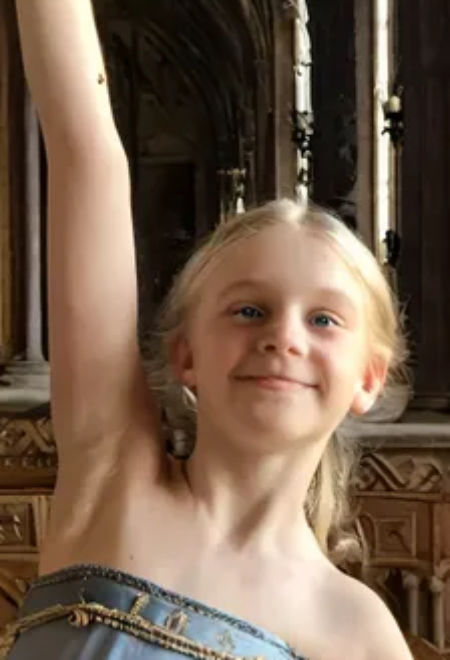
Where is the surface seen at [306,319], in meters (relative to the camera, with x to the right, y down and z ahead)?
(0.09, -0.01, 1.37)

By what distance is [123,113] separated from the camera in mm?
18832

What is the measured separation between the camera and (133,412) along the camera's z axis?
142 centimetres

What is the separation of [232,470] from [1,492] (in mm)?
3845

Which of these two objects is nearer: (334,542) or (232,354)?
(232,354)

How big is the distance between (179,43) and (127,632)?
66.1ft

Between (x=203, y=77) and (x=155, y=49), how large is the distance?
104cm

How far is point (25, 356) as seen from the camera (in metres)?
5.60

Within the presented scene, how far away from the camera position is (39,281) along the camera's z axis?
577 centimetres

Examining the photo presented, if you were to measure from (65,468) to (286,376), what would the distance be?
276 millimetres

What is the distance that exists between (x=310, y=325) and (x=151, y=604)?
335 millimetres

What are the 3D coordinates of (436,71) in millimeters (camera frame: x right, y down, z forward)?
(907, -1105, 5628)

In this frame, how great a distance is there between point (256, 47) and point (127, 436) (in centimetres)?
1524

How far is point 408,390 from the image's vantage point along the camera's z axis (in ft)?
17.7

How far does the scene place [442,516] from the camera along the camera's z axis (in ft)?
16.1

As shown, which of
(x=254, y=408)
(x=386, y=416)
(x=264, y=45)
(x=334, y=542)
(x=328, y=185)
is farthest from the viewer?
(x=264, y=45)

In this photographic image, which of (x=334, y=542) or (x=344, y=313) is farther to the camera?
(x=334, y=542)

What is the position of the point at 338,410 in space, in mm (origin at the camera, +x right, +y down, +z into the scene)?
(122, 86, 1389)

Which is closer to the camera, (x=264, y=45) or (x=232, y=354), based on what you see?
(x=232, y=354)

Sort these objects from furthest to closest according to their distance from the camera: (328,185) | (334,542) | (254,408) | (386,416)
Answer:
1. (328,185)
2. (386,416)
3. (334,542)
4. (254,408)

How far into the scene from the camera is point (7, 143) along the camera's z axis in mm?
5634

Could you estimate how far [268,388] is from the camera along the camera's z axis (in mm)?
1332

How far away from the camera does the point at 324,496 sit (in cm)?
160
